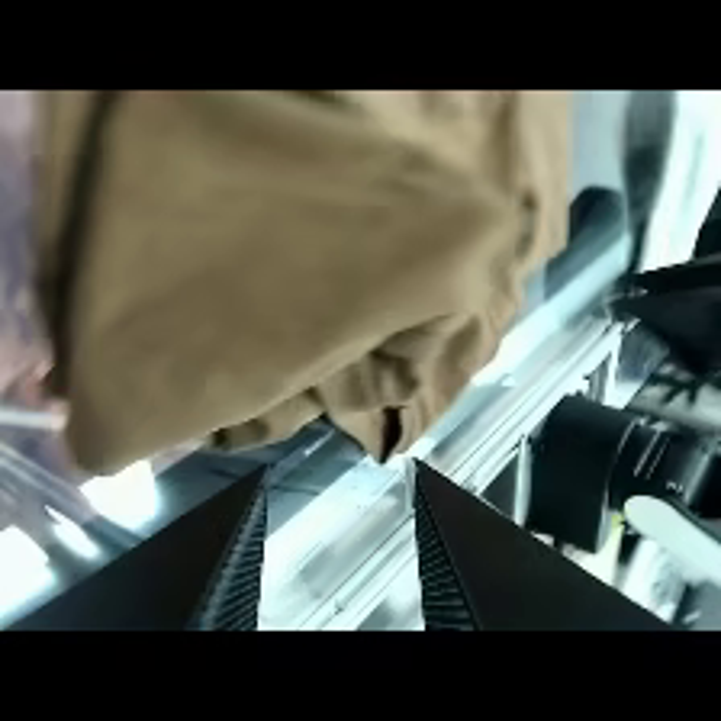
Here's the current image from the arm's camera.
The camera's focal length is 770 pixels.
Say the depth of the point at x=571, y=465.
0.697 metres.

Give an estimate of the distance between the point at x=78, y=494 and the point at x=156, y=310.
0.085 metres.

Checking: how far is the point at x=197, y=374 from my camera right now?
0.348 metres.

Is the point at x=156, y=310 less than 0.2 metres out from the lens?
Nope.

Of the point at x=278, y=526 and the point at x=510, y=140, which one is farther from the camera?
The point at x=510, y=140.

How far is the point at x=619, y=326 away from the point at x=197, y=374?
0.635 metres.

